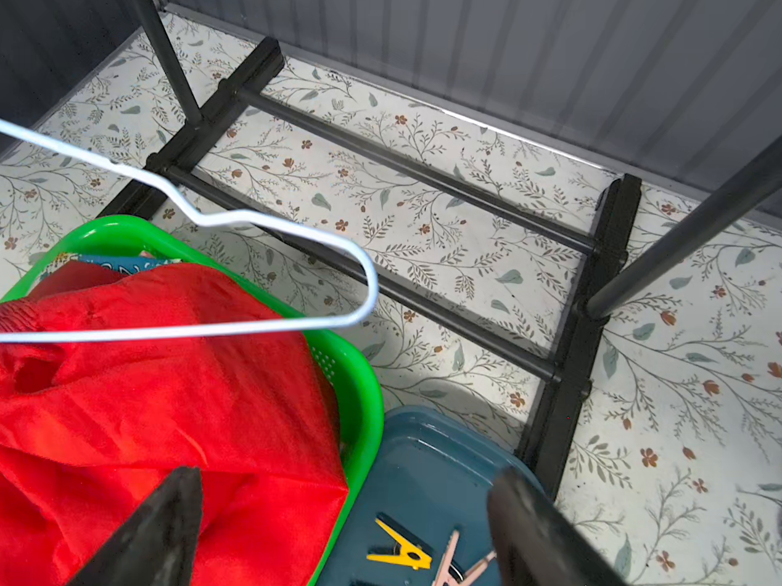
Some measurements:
If each half of the frame held a separate inventory, which half's inventory, left or right, would be missing the garment rack at (543,452)? left
A card covers exactly one half of the image, right or left. Which half must it be if the part of the garment rack at (543,452) is showing? left
